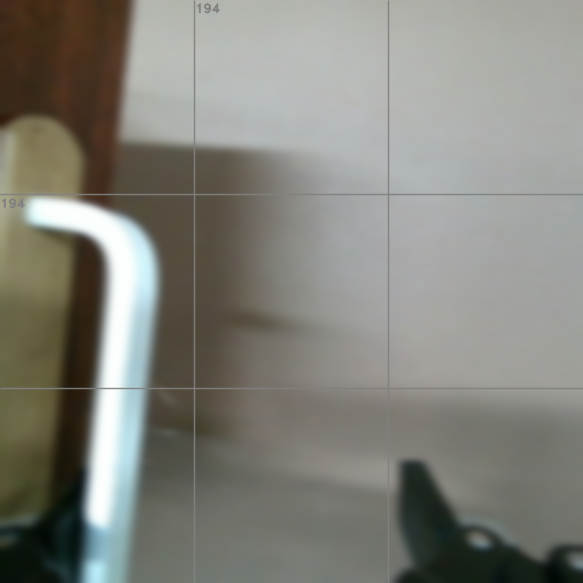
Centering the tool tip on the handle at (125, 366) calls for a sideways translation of 27 millimeters left.
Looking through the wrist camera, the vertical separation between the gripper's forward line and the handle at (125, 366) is 52 millimeters up.
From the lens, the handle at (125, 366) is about 105 millimeters away.
